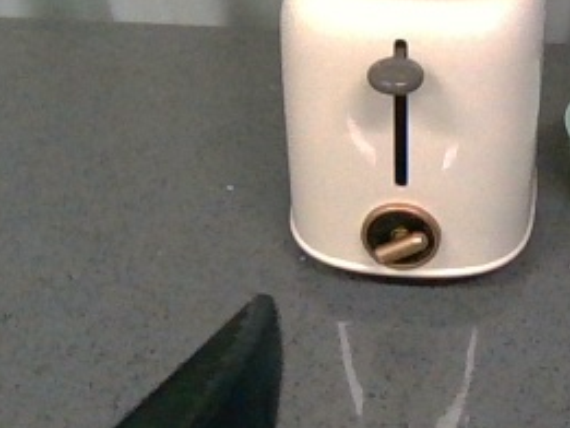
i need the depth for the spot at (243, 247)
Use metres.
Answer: around 0.51 metres
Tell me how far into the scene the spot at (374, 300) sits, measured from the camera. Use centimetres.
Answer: around 46 centimetres
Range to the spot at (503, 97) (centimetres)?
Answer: around 39 centimetres
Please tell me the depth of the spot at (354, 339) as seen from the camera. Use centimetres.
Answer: around 44 centimetres
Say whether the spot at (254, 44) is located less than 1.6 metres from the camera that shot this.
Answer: yes
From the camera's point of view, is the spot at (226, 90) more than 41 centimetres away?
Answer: yes
